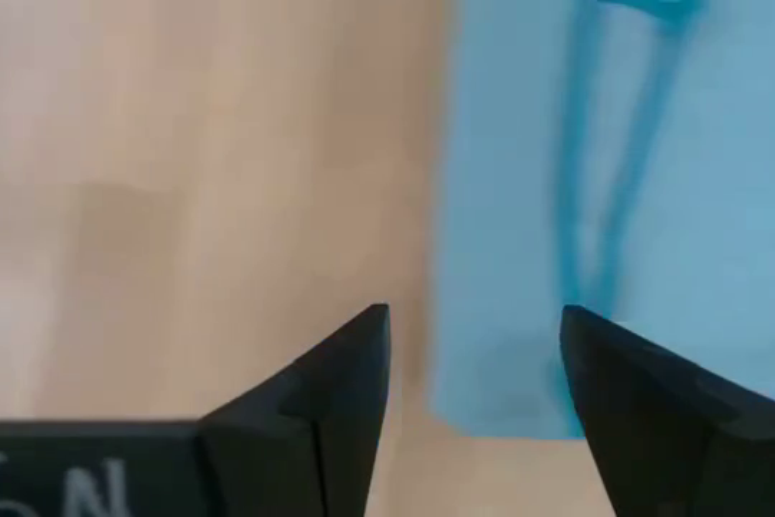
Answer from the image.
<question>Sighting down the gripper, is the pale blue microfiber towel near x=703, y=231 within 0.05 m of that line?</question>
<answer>No.</answer>
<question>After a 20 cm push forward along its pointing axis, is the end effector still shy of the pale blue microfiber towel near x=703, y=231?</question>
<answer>No.</answer>
